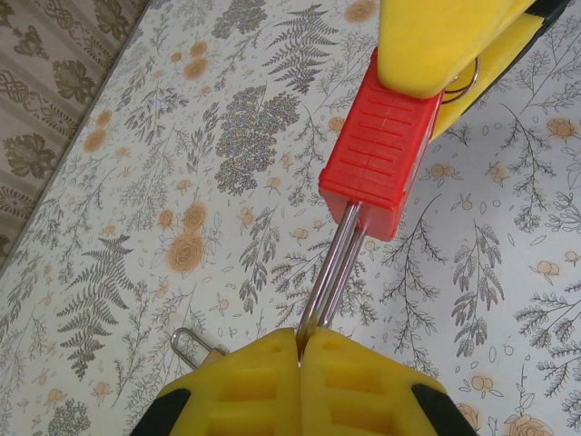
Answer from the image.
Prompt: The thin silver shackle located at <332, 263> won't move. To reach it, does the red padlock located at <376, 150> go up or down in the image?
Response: down

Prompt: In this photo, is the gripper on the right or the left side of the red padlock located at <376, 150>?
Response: left

